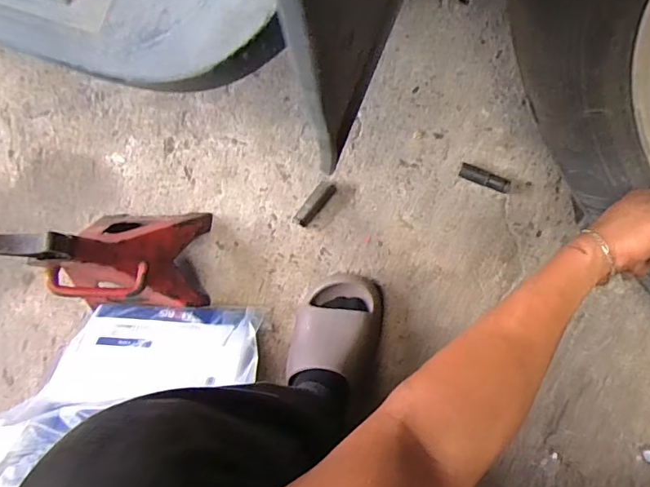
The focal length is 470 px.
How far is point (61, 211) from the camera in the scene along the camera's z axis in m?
0.837

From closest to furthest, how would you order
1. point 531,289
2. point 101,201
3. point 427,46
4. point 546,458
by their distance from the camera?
1. point 531,289
2. point 546,458
3. point 427,46
4. point 101,201

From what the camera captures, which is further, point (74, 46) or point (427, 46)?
point (427, 46)

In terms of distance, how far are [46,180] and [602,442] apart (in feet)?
3.147

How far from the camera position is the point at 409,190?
0.713 m

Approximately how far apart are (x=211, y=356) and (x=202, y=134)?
0.374m

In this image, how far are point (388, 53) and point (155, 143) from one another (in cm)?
41.5

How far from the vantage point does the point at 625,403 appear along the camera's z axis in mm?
628

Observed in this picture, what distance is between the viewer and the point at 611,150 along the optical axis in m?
0.450

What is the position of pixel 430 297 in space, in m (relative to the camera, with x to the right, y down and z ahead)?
(0.160, 0.081, 0.693)

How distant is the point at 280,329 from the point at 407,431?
434 millimetres

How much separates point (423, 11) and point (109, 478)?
0.740 meters

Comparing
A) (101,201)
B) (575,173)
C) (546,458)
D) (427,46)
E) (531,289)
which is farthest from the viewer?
(101,201)

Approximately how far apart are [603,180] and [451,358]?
0.935ft

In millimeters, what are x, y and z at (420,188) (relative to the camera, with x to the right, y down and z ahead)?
(147, -84, 710)

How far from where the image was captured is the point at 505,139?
691mm

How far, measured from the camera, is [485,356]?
0.355 metres

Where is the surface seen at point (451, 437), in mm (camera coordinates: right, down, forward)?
(91, 138, 327)

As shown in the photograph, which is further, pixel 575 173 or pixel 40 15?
pixel 575 173

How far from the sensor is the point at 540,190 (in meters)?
0.672

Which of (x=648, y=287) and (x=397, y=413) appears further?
(x=648, y=287)

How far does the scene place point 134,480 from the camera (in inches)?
9.48

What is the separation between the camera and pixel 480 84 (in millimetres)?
706
